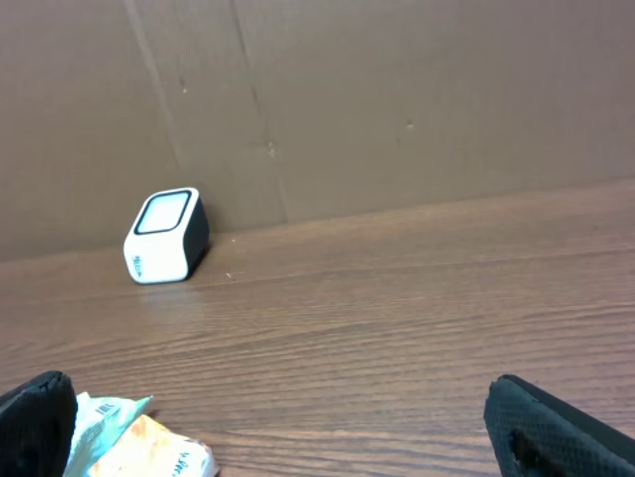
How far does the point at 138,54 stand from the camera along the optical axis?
580 millimetres

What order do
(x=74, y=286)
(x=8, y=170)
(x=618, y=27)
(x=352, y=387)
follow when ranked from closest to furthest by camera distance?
(x=352, y=387)
(x=618, y=27)
(x=74, y=286)
(x=8, y=170)

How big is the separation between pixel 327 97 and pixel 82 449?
1.569 feet

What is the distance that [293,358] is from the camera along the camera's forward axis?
0.383 metres

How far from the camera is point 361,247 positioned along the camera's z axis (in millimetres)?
547

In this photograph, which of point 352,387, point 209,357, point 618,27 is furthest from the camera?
point 618,27

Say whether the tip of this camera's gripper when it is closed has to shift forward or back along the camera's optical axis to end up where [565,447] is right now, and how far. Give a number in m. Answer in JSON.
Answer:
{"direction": "back", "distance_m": 0.022}

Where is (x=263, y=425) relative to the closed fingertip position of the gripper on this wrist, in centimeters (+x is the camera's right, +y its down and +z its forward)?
(-3.3, 10.7, 22.7)

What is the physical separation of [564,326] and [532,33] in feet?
1.144

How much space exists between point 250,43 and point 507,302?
0.435m

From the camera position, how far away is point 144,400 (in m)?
0.351

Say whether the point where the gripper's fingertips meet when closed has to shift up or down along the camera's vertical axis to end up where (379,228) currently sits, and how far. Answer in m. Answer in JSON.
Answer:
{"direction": "up", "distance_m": 0.048}

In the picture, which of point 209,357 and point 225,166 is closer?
point 209,357

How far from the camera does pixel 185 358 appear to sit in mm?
411

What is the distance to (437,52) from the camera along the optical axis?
53.6 cm

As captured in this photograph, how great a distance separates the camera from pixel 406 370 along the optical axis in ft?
1.137

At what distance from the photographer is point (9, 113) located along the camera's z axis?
25.51 inches

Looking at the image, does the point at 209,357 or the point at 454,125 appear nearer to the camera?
the point at 209,357

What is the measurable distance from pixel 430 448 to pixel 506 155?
426 mm

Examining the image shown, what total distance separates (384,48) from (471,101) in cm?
13.0

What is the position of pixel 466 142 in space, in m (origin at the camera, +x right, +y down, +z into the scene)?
(0.196, -0.127, 0.583)

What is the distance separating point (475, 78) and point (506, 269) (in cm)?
24.9

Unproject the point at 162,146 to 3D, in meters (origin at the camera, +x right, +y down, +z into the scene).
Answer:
(-0.239, -0.141, 0.640)

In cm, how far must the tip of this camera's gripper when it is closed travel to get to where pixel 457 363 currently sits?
28.3

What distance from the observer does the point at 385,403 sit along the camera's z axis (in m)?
0.321

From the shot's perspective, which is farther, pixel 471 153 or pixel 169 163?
pixel 169 163

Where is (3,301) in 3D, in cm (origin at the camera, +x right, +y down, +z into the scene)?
(-47.5, 9.5, 61.0)
